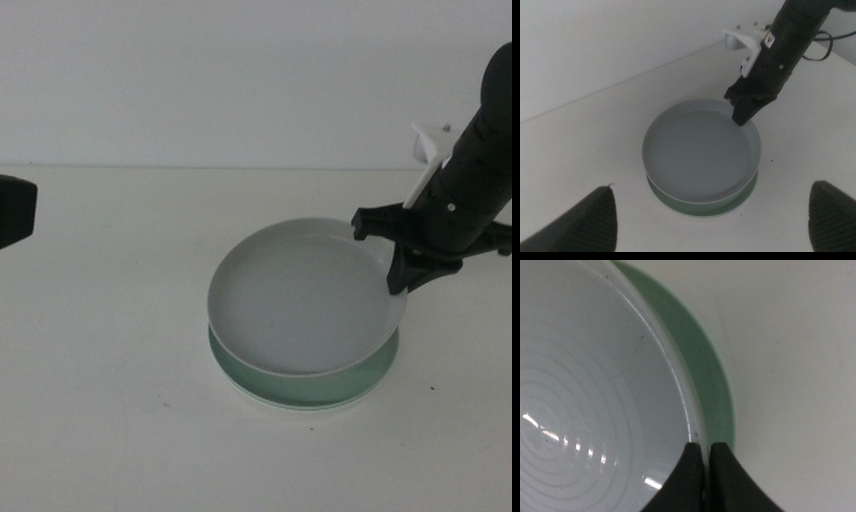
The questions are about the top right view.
How far left/right must the TCP travel to sit in line with the grey bowl at <702, 146> in inches?
0.1 in left, more or less.
how far in front of the tool tip is the grey bowl at <702, 146>, along the approach
In inches, please.
14.7 in along the approach axis.
